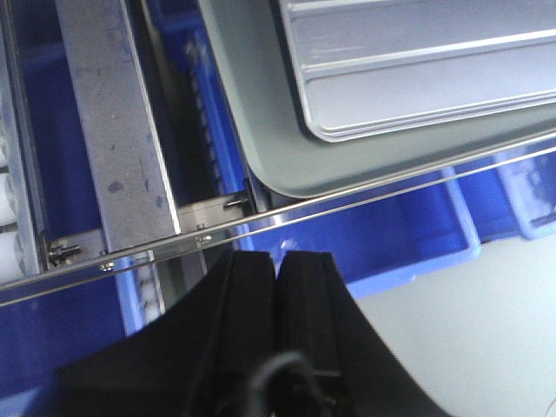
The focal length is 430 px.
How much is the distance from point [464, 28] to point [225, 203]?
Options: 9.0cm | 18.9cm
18.9cm
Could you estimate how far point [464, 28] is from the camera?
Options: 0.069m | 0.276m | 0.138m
0.276m
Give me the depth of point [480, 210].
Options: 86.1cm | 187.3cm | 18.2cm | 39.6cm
86.1cm
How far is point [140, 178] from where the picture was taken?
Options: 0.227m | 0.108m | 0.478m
0.227m
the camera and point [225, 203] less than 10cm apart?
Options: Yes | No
No
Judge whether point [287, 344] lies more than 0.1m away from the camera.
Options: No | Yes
No
